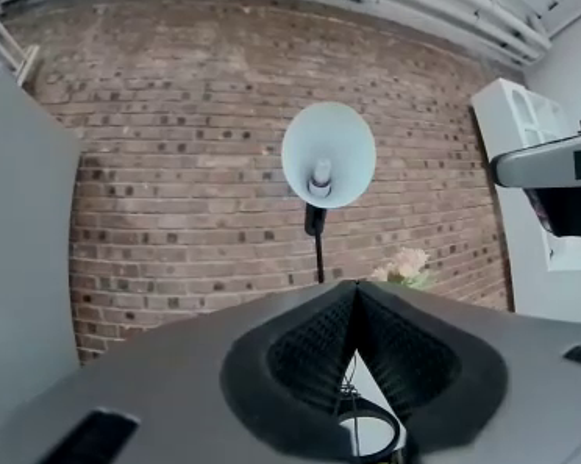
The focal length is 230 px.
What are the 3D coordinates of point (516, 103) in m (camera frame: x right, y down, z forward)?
(1.365, -0.716, 0.867)

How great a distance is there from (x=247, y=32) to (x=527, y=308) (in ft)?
7.172

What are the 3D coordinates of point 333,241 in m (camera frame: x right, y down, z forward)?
(0.175, 0.042, 0.987)

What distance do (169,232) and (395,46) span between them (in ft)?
5.395

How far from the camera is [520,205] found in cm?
90.6

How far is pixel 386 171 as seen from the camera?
1.036 m

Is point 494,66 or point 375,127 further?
point 494,66

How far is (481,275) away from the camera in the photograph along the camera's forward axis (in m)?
1.079

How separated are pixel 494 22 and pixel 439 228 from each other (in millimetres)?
1808

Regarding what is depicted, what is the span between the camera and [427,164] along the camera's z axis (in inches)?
42.11

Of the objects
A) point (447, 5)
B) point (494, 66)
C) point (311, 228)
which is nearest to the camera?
point (311, 228)

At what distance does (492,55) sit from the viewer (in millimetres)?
1239

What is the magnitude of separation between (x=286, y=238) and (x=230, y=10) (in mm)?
1271

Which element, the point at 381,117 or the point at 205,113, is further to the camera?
the point at 381,117

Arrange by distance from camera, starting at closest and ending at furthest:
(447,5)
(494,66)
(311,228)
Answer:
(311,228) < (447,5) < (494,66)

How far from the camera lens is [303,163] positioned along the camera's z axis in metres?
0.356

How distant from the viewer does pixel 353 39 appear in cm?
105.9

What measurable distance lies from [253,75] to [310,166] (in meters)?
0.891

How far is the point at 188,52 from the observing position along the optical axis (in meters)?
0.933

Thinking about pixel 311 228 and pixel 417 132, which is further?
pixel 417 132

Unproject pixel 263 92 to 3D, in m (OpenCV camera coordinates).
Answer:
(-0.153, -0.622, 0.974)

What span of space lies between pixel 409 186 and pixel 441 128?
48.1cm

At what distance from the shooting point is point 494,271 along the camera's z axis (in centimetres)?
109.2
